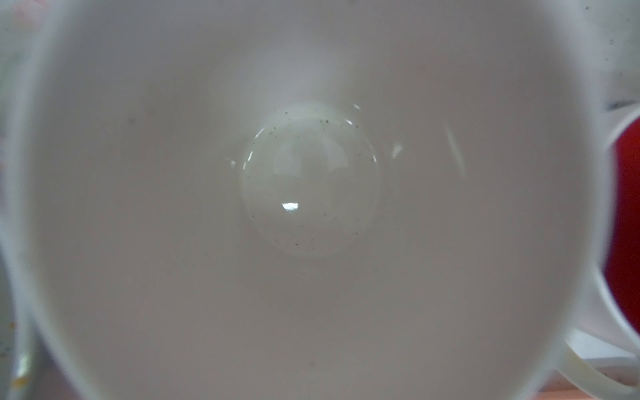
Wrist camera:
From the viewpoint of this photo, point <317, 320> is 85 mm away.
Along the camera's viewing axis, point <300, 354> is 69 mm out.
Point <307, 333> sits 78 mm from the camera.
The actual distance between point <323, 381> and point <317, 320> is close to 24 mm.
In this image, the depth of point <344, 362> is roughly 91 mm.
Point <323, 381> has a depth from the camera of 61 mm.
